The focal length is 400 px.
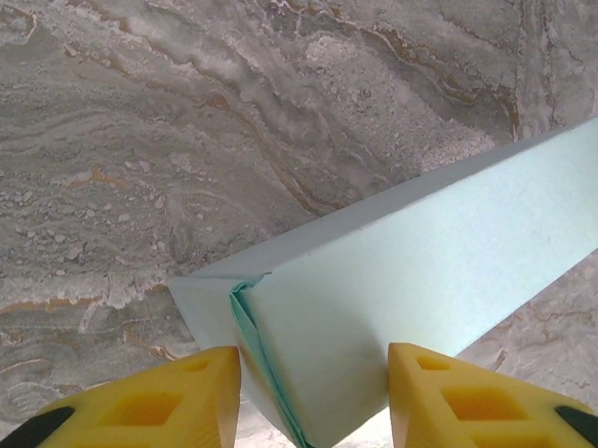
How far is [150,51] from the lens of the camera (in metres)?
0.180

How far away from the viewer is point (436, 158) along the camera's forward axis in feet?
0.805

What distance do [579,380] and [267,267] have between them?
29.9cm

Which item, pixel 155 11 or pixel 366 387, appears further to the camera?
pixel 155 11

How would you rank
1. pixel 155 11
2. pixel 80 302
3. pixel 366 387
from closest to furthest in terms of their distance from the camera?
pixel 366 387 < pixel 80 302 < pixel 155 11

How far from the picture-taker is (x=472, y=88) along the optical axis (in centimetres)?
26.4

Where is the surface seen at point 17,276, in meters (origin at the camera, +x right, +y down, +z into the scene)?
(-0.106, 0.020, 0.152)

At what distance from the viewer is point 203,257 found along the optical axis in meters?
0.182

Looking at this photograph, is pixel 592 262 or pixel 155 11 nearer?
pixel 155 11

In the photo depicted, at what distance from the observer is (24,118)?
0.157m

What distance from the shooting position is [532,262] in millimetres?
119

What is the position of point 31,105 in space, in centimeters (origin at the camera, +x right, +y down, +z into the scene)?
(-10.6, -4.7, 15.9)

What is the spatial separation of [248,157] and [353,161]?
0.195 feet

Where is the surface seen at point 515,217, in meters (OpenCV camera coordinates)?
(0.064, -0.002, 0.118)

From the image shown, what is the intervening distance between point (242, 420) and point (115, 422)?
0.129 metres

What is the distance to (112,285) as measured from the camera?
6.50 inches

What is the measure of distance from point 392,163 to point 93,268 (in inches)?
6.34

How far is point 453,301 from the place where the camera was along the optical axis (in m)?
0.104

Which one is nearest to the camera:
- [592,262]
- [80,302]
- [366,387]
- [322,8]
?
[366,387]

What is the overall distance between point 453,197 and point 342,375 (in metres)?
0.055

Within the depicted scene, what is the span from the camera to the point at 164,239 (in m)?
0.175

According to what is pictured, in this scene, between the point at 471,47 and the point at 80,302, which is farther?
the point at 471,47

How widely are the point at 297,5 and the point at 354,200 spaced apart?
10.9 centimetres
